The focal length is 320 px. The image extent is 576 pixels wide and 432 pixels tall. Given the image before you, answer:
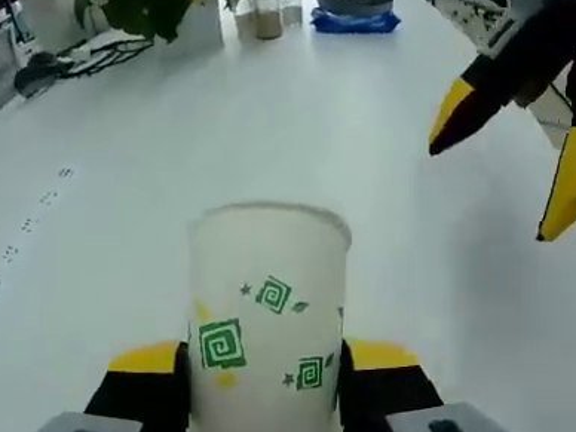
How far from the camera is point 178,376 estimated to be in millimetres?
85

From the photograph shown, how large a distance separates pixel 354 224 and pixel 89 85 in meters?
0.597

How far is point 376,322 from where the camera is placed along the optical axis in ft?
0.623

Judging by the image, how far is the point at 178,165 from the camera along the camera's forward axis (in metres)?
0.305

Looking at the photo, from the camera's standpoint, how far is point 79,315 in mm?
200

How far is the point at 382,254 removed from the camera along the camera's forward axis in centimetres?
22.2

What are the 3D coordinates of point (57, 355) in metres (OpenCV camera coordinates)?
(-0.174, 0.113, 0.176)

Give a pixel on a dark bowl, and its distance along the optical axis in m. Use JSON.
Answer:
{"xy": [355, 5], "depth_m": 0.485}

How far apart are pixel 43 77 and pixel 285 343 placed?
85.7 cm

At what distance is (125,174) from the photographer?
30.5cm

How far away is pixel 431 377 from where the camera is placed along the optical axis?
16.1 cm

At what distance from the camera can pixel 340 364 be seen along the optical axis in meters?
0.099

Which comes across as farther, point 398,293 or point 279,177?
point 279,177

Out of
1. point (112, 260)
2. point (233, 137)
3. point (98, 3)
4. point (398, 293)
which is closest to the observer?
point (398, 293)

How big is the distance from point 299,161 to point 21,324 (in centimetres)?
30.4

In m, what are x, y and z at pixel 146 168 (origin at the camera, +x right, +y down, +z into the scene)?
(-0.151, -0.050, 0.309)

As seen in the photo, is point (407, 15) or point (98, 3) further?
point (407, 15)

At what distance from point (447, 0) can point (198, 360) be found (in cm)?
432.5

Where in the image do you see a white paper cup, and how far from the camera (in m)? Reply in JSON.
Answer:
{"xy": [266, 318], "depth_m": 0.090}
